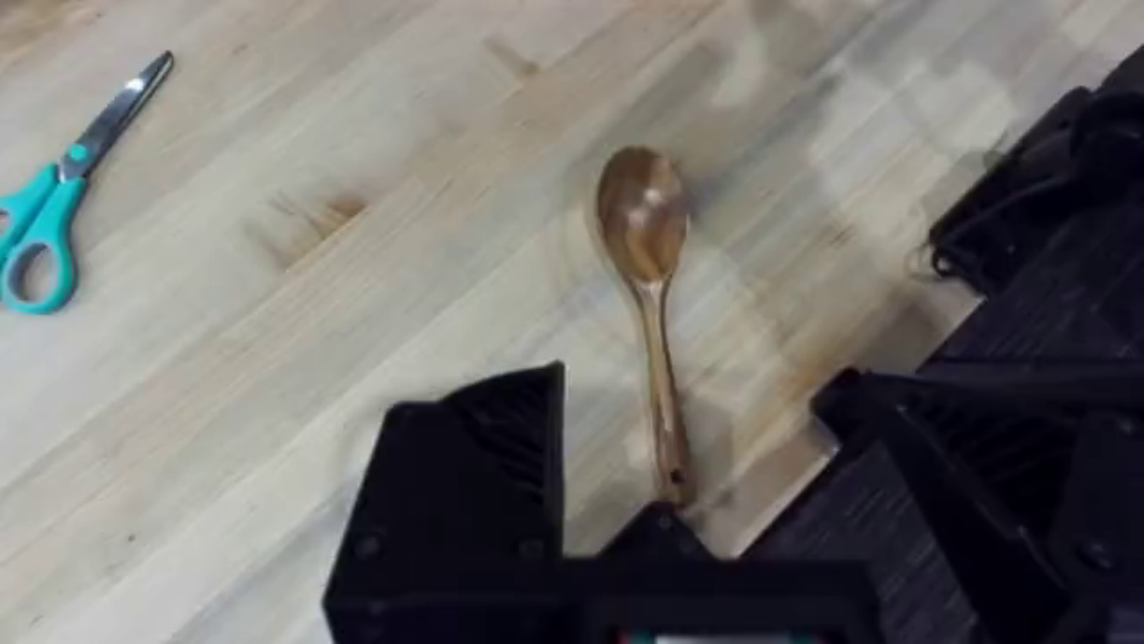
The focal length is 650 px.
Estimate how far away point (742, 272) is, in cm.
49.1
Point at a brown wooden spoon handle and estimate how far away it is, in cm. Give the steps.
Pixel: (669, 432)
Endpoints: (647, 289), (678, 505)
Span in the image = √((678 - 647)² + (505 - 289)²) = 218 px
Actual span ≈ 15.2 cm
Distance from the camera = focal length × actual span / span in the image = 650 × 15.2 / 218 = 45.3 cm
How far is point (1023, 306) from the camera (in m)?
1.492
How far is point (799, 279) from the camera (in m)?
0.496
